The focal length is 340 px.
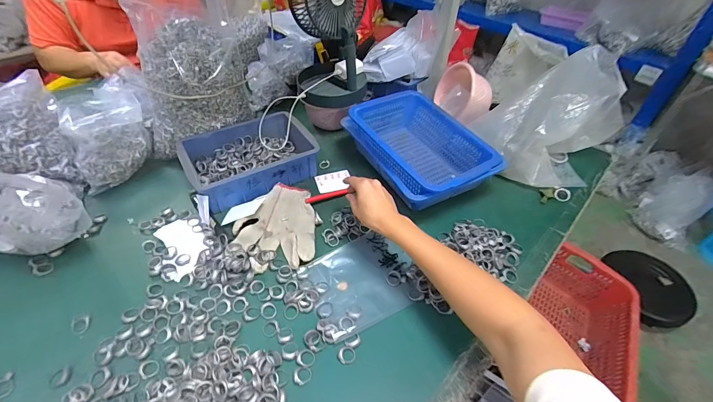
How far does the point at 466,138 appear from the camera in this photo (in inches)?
27.59

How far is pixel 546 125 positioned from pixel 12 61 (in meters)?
2.174

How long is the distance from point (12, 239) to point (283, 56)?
70.9 centimetres

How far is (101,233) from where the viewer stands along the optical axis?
607 mm

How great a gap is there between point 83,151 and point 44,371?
43.7 cm

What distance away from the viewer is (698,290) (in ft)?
4.694

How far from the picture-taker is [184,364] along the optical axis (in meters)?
0.439

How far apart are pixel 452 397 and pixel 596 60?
0.781 metres

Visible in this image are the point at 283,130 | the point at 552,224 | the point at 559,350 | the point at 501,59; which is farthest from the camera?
the point at 501,59

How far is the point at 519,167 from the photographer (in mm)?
704

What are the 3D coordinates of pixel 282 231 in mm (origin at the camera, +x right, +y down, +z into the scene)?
(-130, 54, 601)

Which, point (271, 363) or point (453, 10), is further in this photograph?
point (453, 10)

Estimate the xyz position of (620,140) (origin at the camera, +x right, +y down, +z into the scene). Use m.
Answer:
(1.666, -0.383, 2.150)

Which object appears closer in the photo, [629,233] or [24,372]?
[24,372]

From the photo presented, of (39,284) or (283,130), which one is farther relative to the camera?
(283,130)

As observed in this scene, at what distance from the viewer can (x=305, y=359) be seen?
0.446m

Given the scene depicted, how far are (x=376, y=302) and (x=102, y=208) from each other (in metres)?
0.550

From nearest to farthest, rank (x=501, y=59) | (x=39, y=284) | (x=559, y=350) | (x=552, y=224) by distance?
(x=559, y=350)
(x=39, y=284)
(x=552, y=224)
(x=501, y=59)

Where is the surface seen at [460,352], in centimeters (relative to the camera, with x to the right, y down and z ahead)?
(14.0, 20.3, 45.8)

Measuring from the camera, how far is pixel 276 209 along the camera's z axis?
640mm

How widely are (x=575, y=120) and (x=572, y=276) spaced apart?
61.0 centimetres

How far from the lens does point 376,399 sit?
0.415m

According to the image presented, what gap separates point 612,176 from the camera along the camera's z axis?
6.765 feet
